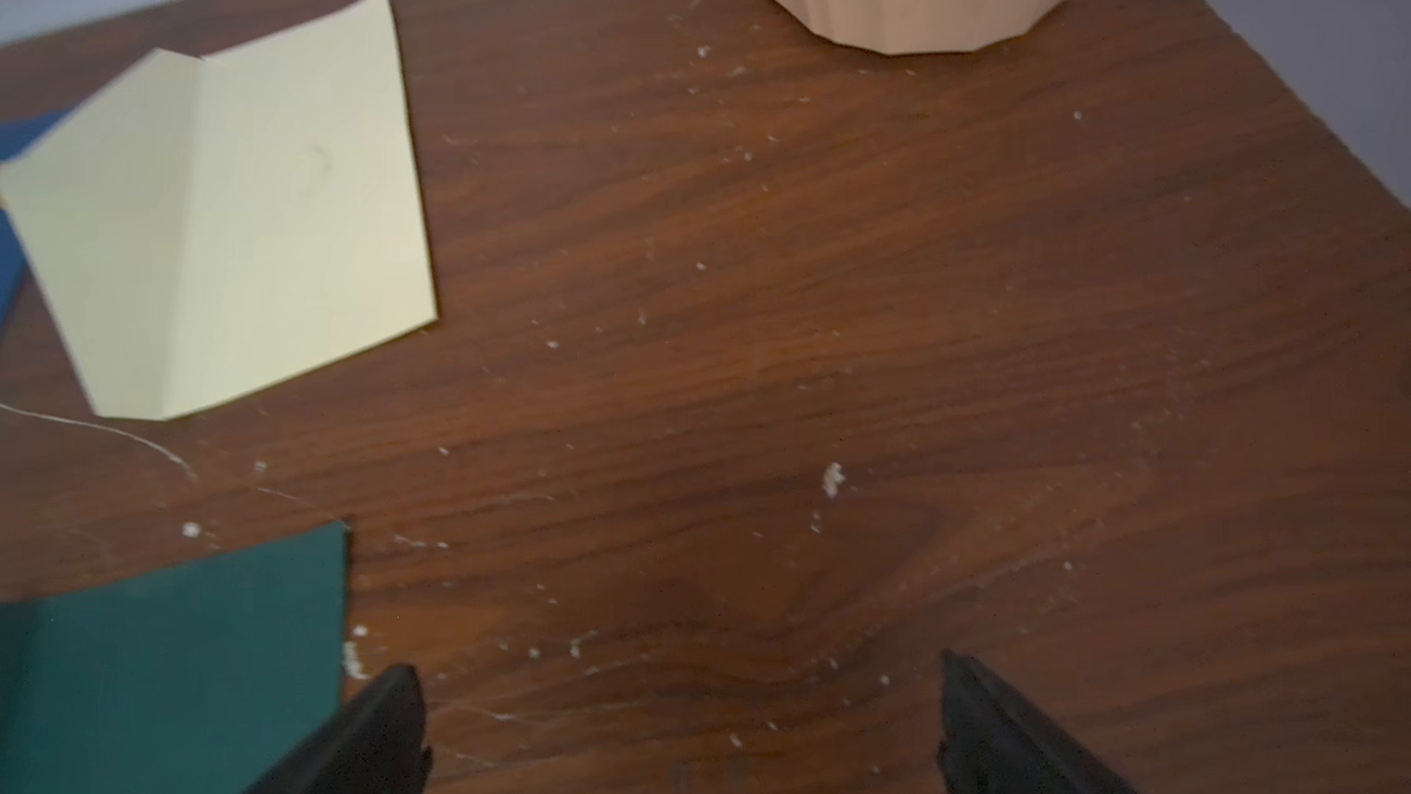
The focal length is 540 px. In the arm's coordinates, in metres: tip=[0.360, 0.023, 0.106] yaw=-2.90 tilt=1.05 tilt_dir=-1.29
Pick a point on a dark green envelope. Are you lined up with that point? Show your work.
Dark green envelope: at (96, 713)
Spot straight below the gripper: (684, 723)
Gap right in the picture ≈ -0.200 m
Gap up in the picture ≈ 0.003 m
Picture right, in the arm's axes = (cos(yaw), sin(yaw)) = (cos(-2.90), sin(-2.90)) = (-0.971, -0.239)
Picture up, in the arm's axes = (-sin(yaw), cos(yaw)) = (0.239, -0.971)
Move = gap right × picture right + gap up × picture up = -0.200 × (-0.971, -0.239) + 0.003 × (0.239, -0.971) = (0.195, 0.045) m
New position = tip + move = (0.360, 0.023) + (0.195, 0.045) = (0.555, 0.068) m
Distance to move = √(0.195² + 0.045²) = 0.200 m
Lined up (within 0.02 m)? 0.200 ≥ 0.02, so no
